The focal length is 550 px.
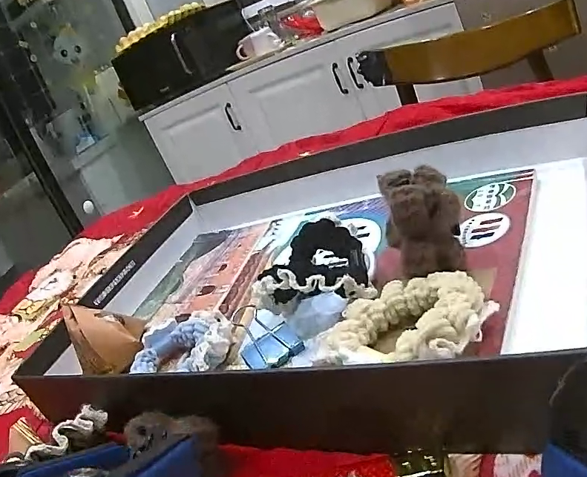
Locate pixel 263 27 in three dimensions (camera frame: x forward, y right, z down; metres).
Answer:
(2.213, -0.143, -0.883)

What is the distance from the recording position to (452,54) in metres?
1.05

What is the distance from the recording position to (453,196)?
23.2cm

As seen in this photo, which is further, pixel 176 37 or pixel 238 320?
pixel 176 37

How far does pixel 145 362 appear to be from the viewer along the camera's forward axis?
0.901ft

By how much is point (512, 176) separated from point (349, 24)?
5.806ft

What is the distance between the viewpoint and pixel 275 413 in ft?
0.62

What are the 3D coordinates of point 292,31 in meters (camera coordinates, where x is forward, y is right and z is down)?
(2.097, -0.022, -0.818)

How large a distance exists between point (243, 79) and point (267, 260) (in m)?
1.84

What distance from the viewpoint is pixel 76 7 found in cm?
235.3

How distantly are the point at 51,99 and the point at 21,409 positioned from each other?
2.12 meters

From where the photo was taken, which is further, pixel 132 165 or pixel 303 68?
pixel 132 165

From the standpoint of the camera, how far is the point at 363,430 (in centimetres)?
17.6

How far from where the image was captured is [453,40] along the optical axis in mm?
1037

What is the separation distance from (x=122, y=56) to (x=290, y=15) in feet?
2.41

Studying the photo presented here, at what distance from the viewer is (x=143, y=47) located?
2.19 metres

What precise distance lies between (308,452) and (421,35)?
1740 millimetres

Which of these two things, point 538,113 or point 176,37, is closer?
point 538,113

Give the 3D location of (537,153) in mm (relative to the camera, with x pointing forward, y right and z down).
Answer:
(304, 141, -53)

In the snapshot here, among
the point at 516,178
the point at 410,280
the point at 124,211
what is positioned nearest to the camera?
the point at 410,280

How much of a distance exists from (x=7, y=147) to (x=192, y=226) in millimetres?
1833

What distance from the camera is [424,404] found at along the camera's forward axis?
157 mm

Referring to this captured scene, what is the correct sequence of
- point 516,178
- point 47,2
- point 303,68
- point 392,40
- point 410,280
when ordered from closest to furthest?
point 410,280, point 516,178, point 392,40, point 303,68, point 47,2
